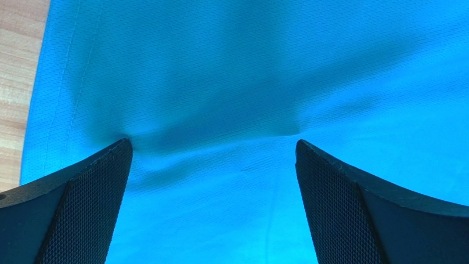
### How far should the end effector advance along its axis to be level with the fabric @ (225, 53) (millimeters)? A rough figure will do. Return JSON.
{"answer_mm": 23}

### Determine the left-right offset of the fabric from the fingertips. (in millimeters) A rough figure will do. Return JSON. Positive means right.
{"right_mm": 6}

